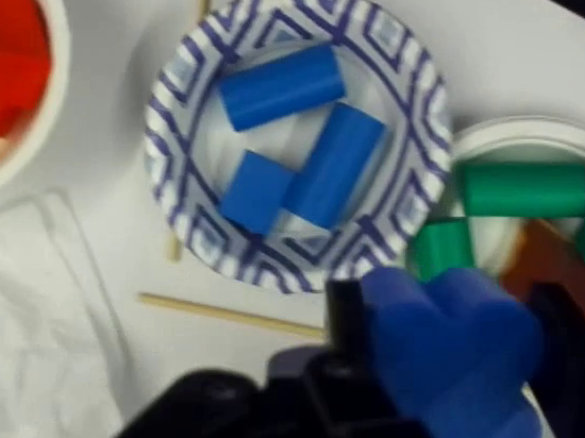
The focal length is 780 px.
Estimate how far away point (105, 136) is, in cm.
42.9
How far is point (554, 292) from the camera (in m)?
0.156
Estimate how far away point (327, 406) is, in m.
0.116
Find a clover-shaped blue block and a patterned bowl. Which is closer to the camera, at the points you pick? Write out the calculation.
Clover-shaped blue block: pixel (457, 341), depth ≈ 15.8 cm
Patterned bowl: pixel (291, 17), depth ≈ 39.0 cm
Compare the depths: 15.8 < 39.0
Closer to the camera: clover-shaped blue block
